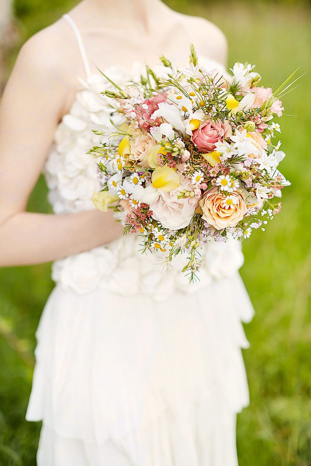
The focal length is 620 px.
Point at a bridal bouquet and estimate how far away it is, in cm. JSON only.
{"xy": [191, 158], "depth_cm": 85.8}
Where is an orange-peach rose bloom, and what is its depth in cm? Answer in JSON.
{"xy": [219, 210], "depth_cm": 84.0}
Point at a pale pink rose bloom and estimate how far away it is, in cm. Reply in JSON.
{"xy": [175, 207], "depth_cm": 85.8}
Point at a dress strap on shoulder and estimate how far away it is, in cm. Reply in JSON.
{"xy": [78, 43], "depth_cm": 106.0}
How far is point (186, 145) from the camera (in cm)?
86.5
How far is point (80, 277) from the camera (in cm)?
110.7
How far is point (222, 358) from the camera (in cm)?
126.9
